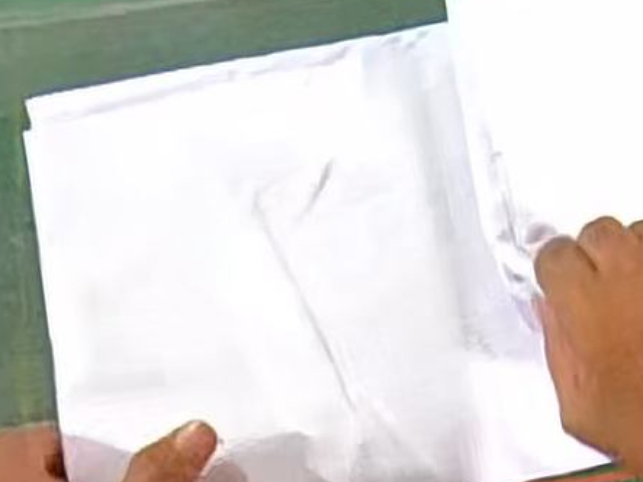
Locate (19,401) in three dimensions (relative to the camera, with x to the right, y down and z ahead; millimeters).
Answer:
(-145, 79, 531)

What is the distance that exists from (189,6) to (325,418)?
227 mm

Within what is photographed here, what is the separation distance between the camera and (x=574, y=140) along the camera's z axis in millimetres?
491

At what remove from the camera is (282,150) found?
533mm

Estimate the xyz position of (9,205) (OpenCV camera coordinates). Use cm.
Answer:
(-15.6, -1.7, 56.4)

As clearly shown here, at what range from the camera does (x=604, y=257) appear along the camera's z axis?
1.361 feet

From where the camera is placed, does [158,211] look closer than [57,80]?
Yes

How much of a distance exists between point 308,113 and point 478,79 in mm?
86

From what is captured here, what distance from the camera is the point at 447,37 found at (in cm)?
52.9

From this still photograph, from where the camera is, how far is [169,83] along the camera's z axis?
1.846 feet

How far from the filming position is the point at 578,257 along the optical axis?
16.67 inches

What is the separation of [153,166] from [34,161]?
5.7 centimetres

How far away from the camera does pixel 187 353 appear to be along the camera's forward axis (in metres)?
0.502

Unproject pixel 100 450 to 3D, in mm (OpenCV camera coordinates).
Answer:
(-98, 94, 483)

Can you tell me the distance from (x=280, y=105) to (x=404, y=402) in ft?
0.536

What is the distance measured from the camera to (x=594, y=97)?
1.635ft

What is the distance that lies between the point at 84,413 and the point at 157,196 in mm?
110

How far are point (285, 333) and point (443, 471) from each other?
0.325ft

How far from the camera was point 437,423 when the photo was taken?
486 mm

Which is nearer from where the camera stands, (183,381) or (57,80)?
(183,381)

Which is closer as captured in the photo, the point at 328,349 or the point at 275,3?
the point at 328,349
